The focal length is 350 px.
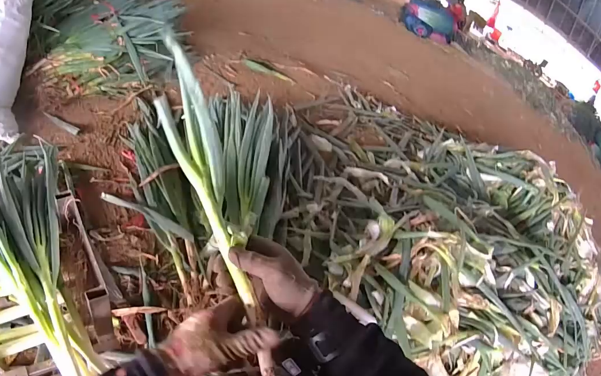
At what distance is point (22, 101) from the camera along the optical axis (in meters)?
1.181

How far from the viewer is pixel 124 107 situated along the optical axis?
1.422 metres

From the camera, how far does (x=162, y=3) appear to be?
1.708 meters

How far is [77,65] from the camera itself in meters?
1.394

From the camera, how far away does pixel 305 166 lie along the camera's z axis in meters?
1.454

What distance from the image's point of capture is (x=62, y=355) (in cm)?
45.2

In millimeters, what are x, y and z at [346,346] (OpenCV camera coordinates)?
(61, 183, 386)

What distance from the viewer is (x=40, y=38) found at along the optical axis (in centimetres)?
126.1

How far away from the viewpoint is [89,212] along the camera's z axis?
0.987m

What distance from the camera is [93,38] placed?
1.403m
